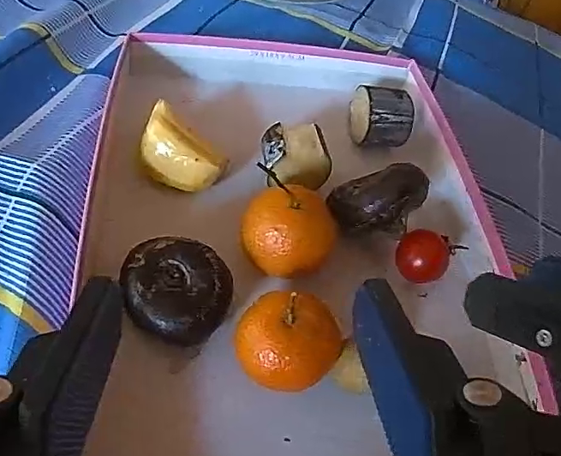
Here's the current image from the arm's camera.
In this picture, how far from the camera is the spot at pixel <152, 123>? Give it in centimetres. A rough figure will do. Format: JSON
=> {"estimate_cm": 24}
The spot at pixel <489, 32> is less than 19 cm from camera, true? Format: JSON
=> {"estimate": false}
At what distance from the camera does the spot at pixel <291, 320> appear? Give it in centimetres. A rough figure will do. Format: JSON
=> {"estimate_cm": 19}
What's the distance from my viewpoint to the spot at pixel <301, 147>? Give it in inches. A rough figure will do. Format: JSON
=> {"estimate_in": 10}
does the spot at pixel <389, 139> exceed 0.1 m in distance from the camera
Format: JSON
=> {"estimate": true}
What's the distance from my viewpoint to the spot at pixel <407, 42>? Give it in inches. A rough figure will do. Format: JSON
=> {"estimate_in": 16}
